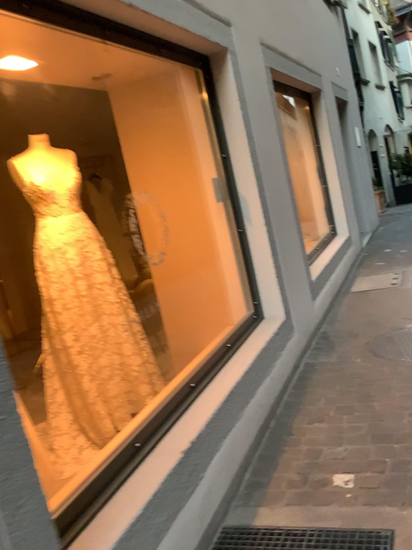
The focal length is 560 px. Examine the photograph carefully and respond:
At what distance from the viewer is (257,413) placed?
9.36ft

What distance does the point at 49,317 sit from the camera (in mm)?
3241

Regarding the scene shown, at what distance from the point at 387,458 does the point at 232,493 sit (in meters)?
0.67

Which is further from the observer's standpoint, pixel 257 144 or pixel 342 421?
pixel 257 144

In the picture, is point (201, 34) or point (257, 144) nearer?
point (201, 34)

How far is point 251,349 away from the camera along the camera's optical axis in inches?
121

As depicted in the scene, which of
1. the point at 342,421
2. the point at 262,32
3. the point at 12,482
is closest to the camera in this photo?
the point at 12,482

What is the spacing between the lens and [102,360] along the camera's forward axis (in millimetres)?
3223

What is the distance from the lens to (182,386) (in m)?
2.70

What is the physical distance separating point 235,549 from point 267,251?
6.26ft

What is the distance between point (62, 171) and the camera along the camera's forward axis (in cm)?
319

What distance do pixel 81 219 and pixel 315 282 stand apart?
2.12m

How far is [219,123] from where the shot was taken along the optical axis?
3486 millimetres

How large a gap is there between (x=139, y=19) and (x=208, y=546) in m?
2.12

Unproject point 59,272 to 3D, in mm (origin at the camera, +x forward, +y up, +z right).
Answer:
(3181, 16, -817)

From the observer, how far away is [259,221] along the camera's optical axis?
355 cm

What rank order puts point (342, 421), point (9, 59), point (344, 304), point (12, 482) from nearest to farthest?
point (12, 482)
point (9, 59)
point (342, 421)
point (344, 304)

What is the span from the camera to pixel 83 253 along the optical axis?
321 centimetres

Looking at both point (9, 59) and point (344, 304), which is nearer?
point (9, 59)

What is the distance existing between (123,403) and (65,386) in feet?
1.18

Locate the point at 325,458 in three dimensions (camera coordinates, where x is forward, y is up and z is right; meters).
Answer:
(2.55, -0.82, 0.54)

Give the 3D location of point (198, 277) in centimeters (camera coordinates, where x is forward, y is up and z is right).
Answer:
(370, -2, -5)

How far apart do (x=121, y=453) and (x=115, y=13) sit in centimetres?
168
